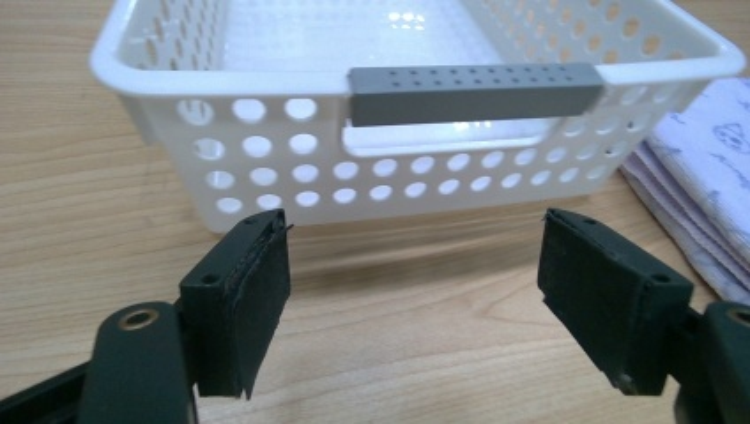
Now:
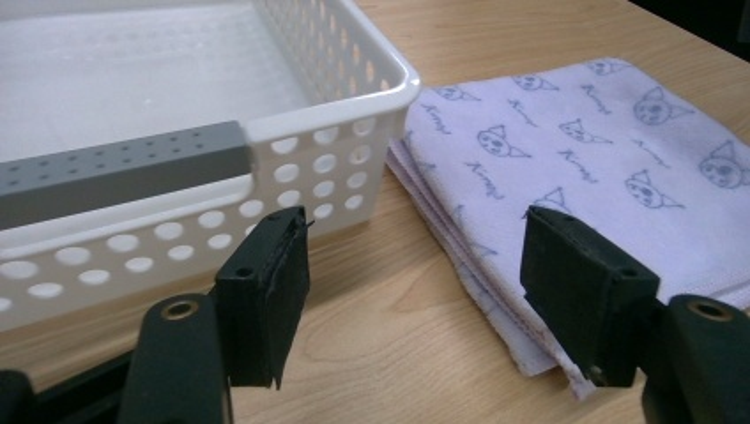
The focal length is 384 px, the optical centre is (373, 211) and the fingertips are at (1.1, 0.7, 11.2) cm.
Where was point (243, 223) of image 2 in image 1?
[508, 170]
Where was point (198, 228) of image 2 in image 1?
[478, 166]
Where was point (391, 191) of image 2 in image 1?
[613, 171]
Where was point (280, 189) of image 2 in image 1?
[557, 144]
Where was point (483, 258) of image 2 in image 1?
[747, 245]
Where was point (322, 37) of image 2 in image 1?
[568, 15]
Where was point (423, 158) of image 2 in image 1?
[665, 141]
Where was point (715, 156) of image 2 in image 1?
out of view
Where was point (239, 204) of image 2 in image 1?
[522, 149]
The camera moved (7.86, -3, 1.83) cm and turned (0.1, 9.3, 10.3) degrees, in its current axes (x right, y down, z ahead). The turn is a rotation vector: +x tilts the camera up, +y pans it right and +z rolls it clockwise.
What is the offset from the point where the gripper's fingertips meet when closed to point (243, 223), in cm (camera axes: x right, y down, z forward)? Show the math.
Match in image 1: (508, 170)
Lens distortion: small
With the camera's turn undone = (508, 170) rotated by (-0.1, -9.3, -10.3) degrees = (433, 155)
Disparity in x = 433 - 243 = 190 px
Pixels from centre = 433 - 373 = 60 px
Depth = (focal length × move right - pixels from centre × move ahead) / disparity = (384 × 7.86 - 60 × 1.83) / 190 = (3018.24 - 109.8) / 190 = 2908.44 / 190 = 15.3 cm
Right of the camera = (x - centre x) × depth / focal length = (243 - 373) × 15.3 / 384 = -5.2 cm
Down from the camera = (y - centre y) × depth / focal length = (223 - 211) × 15.3 / 384 = 0.5 cm
From the fingertips = (right, down, depth) - fingertips = (-5.2, 0.5, 15.3) - (1.1, 0.7, 11.2) = (-6.3, -0.2, 4.1) cm
Between the fingers? no
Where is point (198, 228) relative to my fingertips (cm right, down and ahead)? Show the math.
Match in image 1: (478, 166)
Lens distortion: small
With the camera's turn undone = (478, 166) rotated by (-0.1, -9.3, -10.3) degrees = (404, 156)
Disparity in x = 404 - 198 = 206 px
Pixels from centre = 404 - 373 = 31 px
Depth = (focal length × move right - pixels from centre × move ahead) / disparity = (384 × 7.86 - 31 × 1.83) / 206 = (3018.24 - 56.73) / 206 = 2961.51 / 206 = 14.4 cm
Right of the camera = (x - centre x) × depth / focal length = (198 - 373) × 14.4 / 384 = -6.6 cm
Down from the camera = (y - centre y) × depth / focal length = (228 - 211) × 14.4 / 384 = 0.6 cm
From the fingertips = (right, down, depth) - fingertips = (-6.6, 0.6, 14.4) - (1.1, 0.7, 11.2) = (-7.7, -0.1, 3.2) cm
Between the fingers? no
